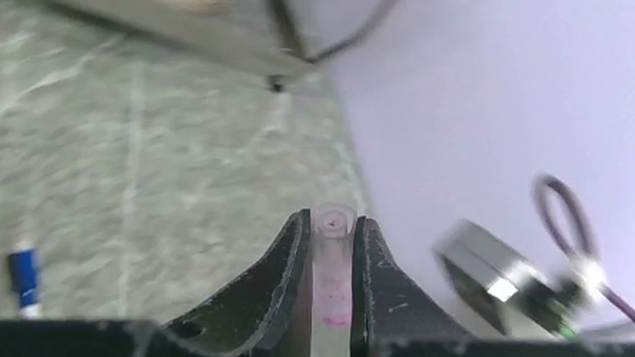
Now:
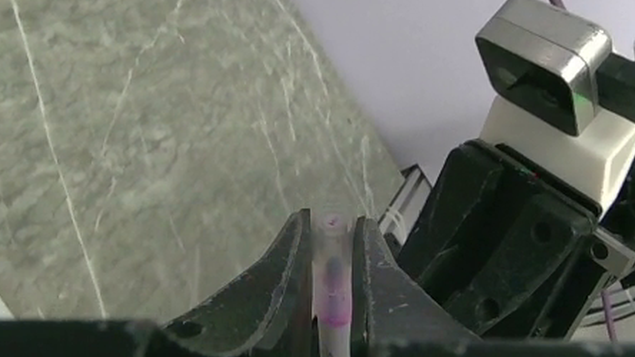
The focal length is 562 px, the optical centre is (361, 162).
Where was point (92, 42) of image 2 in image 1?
[185, 147]
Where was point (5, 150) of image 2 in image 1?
[91, 218]
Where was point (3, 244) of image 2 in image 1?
[63, 297]
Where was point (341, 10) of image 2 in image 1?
[394, 172]
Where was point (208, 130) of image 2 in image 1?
[253, 247]
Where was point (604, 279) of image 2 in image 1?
out of view
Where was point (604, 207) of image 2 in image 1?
out of view
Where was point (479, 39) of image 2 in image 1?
moved
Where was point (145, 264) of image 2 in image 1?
hidden
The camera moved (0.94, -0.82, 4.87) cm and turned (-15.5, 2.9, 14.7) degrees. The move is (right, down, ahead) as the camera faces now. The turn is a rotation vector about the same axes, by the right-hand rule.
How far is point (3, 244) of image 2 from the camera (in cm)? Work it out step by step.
Same point in image 1: (63, 297)
Lens distortion: small
Without the rotation = (63, 297) rotated by (15.5, -2.9, -14.7) degrees = (65, 218)
Disparity in x = 65 − 3 = 62 px
Pixels from centre = 65 − 361 = -296 px
Depth = (focal length × move right − pixels from centre × move ahead) / disparity = (562 × 0.94 − (-296) × 4.87) / 62 = (528.28 − (-1441.52)) / 62 = 1969.8 / 62 = 31.8 cm
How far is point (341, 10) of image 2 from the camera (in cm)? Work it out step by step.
Same point in image 1: (394, 172)
Lens distortion: small
Without the rotation = (394, 172) rotated by (15.5, -2.9, -14.7) degrees = (348, 13)
Disparity in x = 348 − 341 = 7 px, too small to triangulate
Estimated depth ≈ 78.5 cm
